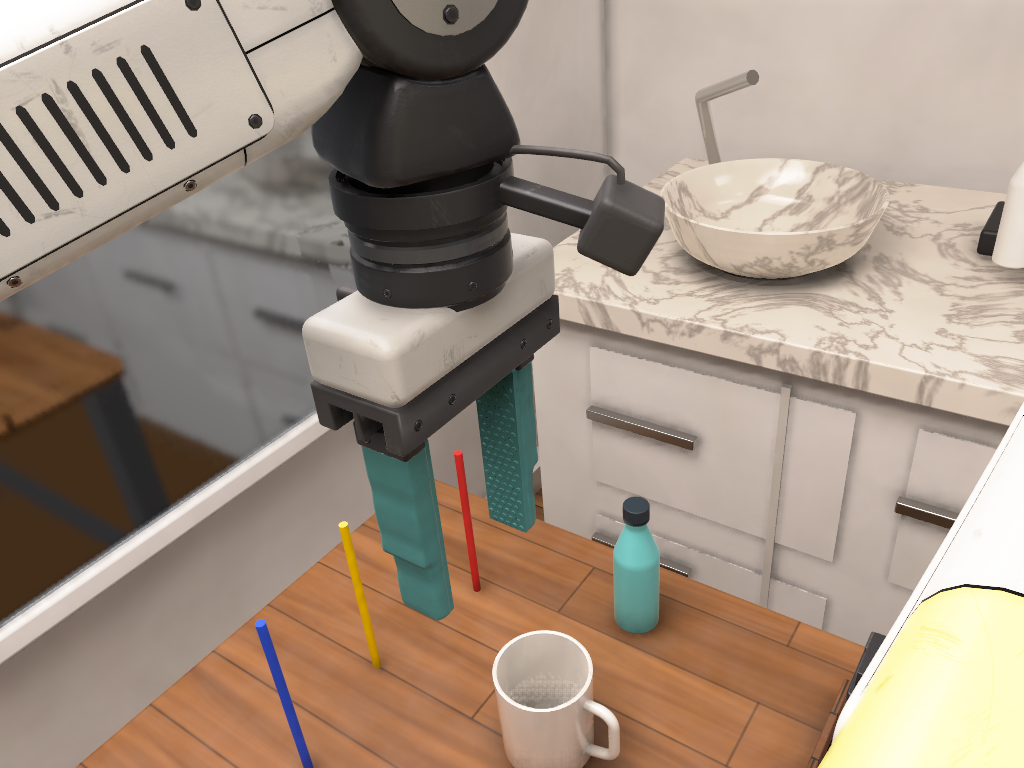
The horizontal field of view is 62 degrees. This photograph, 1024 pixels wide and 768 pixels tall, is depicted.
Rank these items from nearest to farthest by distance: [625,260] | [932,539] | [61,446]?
1. [625,260]
2. [61,446]
3. [932,539]

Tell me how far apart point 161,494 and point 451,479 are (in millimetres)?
942

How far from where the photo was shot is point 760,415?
154.7cm

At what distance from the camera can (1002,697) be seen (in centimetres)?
9.4

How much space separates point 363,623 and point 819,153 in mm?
1766

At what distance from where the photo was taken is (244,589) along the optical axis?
173.2 centimetres

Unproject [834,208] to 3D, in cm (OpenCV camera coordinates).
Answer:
(65.7, -35.8, 172.7)

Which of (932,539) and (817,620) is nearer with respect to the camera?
(932,539)

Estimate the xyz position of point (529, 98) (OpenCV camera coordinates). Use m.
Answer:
(0.044, -0.718, 2.133)

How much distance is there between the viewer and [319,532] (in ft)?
6.165

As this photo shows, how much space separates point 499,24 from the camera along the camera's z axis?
0.900 feet

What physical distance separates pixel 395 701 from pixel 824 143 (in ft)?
5.887

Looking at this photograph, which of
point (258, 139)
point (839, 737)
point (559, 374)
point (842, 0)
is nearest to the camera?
point (839, 737)

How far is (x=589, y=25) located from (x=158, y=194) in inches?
88.58

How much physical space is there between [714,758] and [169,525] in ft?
3.222

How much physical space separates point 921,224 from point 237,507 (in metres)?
1.508

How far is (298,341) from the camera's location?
160.0cm

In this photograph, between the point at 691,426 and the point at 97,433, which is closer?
the point at 97,433

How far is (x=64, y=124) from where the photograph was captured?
8.76 inches

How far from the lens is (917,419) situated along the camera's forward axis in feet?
4.543

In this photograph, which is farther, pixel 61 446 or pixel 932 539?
pixel 932 539

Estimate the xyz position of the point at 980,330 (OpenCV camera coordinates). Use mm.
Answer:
(763, -87, 1382)

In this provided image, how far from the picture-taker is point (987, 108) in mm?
1913
